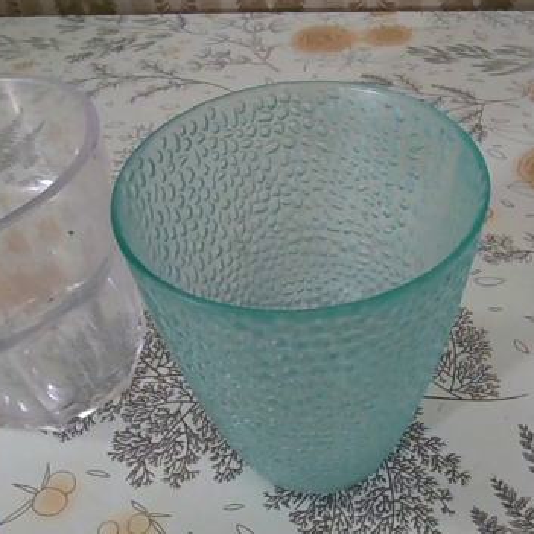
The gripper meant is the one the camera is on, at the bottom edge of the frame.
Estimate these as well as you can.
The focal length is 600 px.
> For the TCP to reach the teal cup near (301, 274), what translation is needed in the TCP frame? Roughly is fine.
1 cm right, 0 cm up and 10 cm forward
